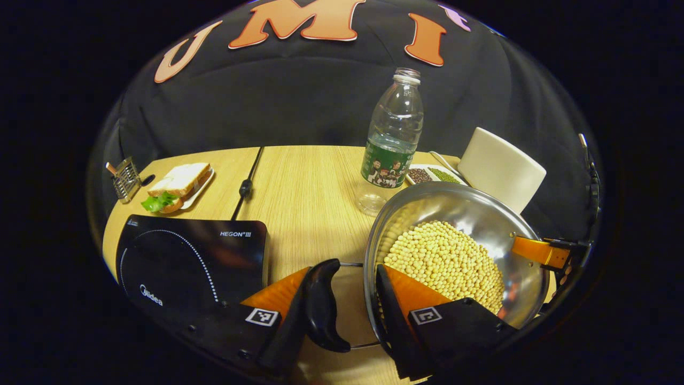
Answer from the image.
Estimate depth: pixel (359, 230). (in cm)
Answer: About 20.5 centimeters.
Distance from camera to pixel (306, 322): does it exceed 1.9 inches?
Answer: Yes.
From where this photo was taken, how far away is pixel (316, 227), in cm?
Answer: Roughly 20.1 centimeters.
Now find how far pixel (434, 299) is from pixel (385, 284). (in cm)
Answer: Around 3.9 centimeters, point to point.
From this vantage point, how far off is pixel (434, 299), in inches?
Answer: Roughly 2.9 inches.
